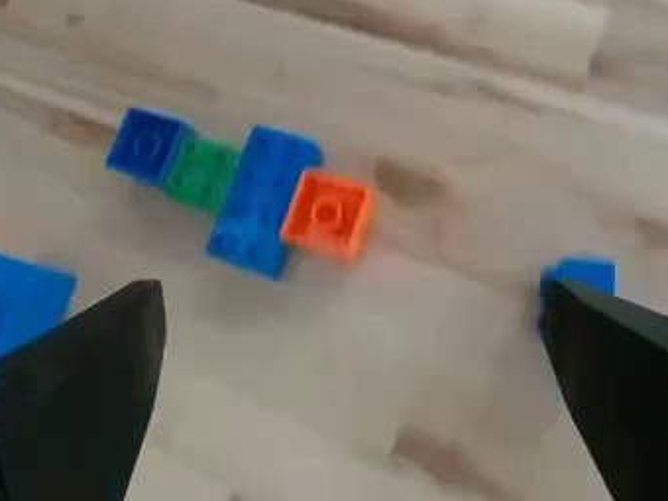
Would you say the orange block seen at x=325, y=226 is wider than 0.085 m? no
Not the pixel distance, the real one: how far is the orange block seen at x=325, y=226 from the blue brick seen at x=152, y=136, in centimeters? around 9.8 cm
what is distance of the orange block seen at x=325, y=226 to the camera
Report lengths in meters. around 0.276 m
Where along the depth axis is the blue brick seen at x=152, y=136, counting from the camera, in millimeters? around 310 mm
